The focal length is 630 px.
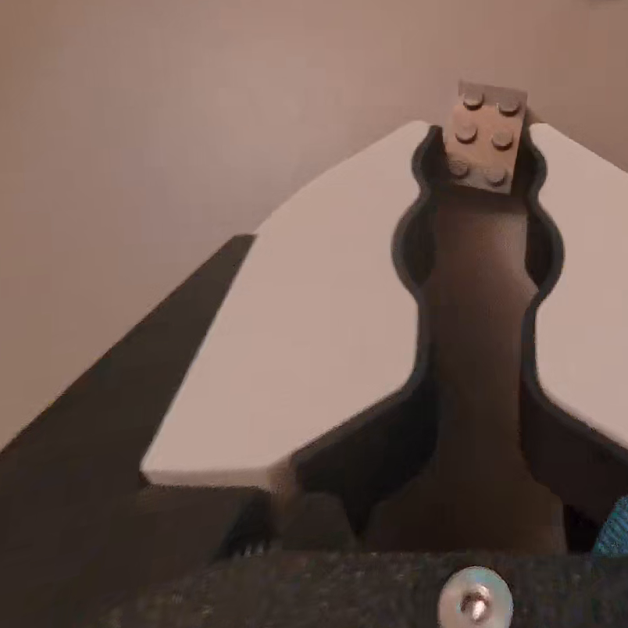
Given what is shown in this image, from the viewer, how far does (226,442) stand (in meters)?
0.074

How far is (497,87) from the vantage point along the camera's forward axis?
0.138 metres

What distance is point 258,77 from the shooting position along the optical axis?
0.154 metres

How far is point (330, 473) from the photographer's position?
0.237 ft

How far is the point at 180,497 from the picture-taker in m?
0.071

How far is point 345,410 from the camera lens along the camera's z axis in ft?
0.242

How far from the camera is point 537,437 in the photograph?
0.240 feet
